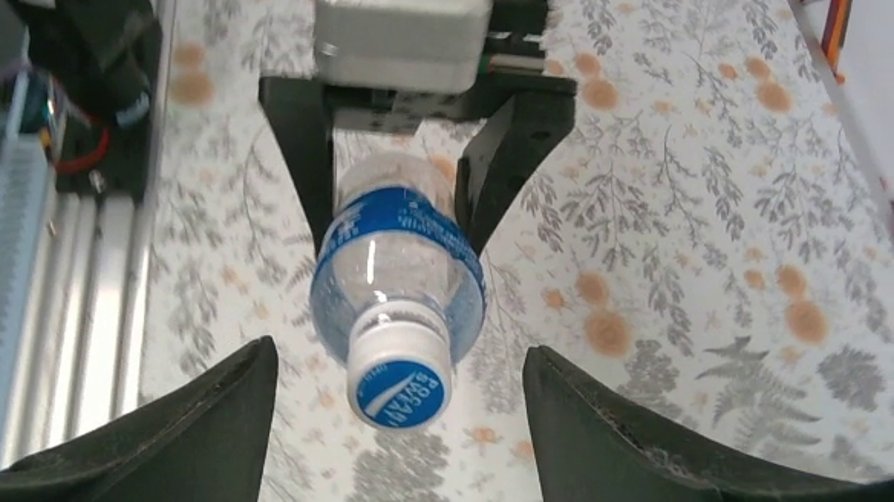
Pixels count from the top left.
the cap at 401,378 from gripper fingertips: 0.7 inches.
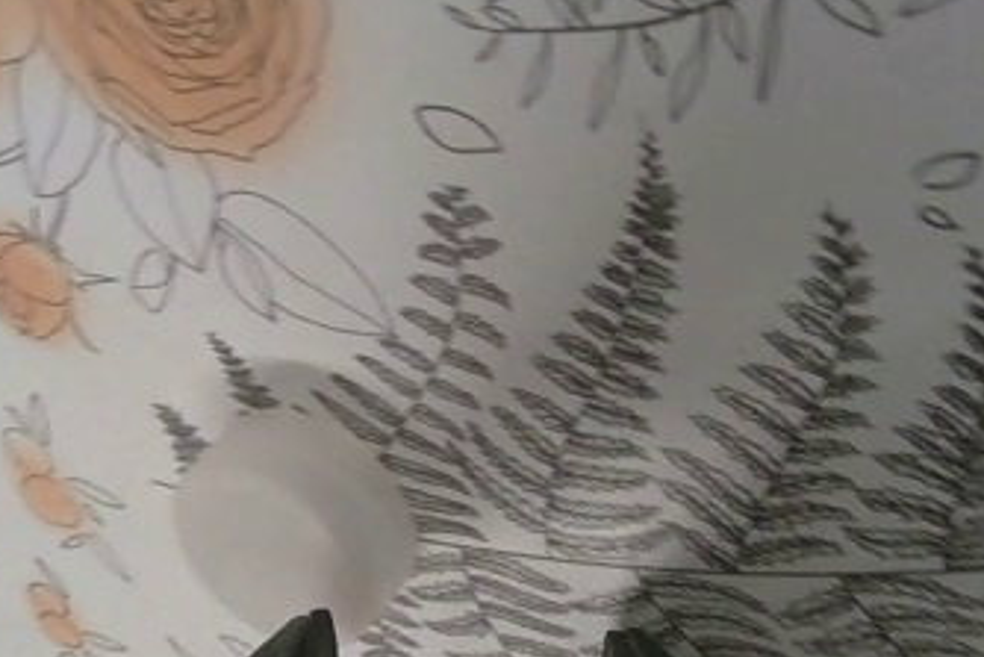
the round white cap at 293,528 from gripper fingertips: 1.2 inches.
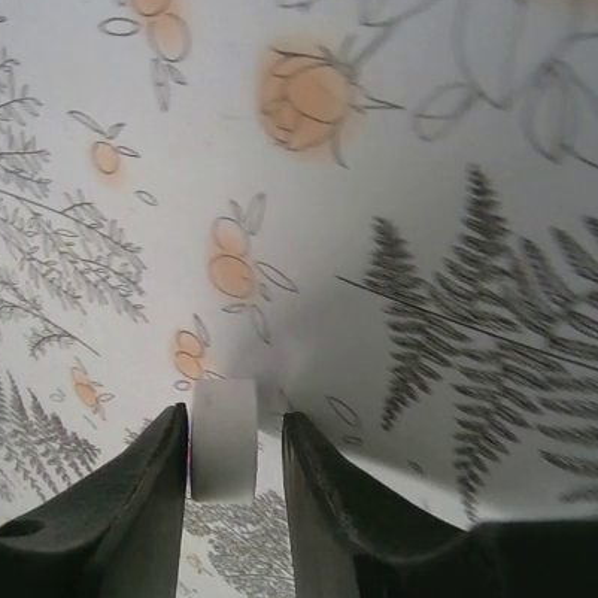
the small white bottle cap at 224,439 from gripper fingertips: 0.4 inches.
